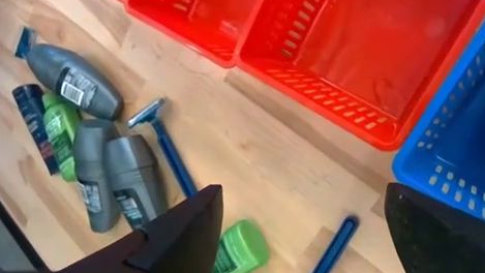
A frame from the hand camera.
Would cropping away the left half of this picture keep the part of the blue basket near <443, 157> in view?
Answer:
yes
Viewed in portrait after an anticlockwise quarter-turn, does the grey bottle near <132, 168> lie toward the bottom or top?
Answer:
bottom
